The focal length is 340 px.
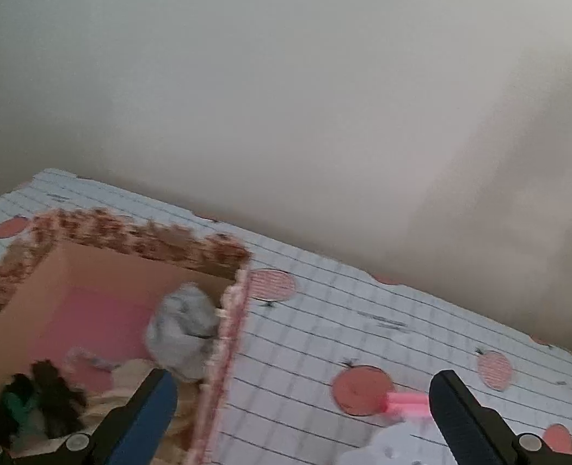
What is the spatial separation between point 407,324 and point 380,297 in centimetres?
5.0

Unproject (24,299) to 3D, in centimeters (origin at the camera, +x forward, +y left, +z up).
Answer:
(23.5, 24.4, -5.0)

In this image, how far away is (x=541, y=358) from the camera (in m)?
0.35

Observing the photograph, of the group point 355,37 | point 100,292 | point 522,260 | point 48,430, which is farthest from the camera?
point 522,260

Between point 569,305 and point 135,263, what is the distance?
2.046 ft

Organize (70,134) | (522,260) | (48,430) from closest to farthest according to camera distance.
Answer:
(48,430), (522,260), (70,134)

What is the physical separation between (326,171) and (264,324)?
0.23 metres

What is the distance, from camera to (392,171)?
0.42m

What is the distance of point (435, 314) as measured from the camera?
15.44 inches

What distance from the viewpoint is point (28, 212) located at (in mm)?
425

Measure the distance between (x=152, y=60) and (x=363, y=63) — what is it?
12.54 inches

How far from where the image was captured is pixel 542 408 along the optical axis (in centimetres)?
28.1

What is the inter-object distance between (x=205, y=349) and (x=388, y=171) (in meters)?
0.32

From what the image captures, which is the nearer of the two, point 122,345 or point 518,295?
point 122,345

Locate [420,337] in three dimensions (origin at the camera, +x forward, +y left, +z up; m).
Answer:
(0.356, -0.158, -0.120)

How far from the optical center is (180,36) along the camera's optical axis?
0.42 meters

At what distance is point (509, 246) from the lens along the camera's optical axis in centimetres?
40.3

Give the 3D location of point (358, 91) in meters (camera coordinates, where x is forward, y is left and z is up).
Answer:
(0.387, -0.088, 0.179)

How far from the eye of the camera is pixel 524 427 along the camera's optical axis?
0.26 metres

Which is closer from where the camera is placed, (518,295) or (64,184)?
(518,295)

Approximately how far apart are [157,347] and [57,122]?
2.026 ft

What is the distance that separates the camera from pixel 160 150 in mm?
522

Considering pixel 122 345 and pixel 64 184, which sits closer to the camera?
pixel 122 345
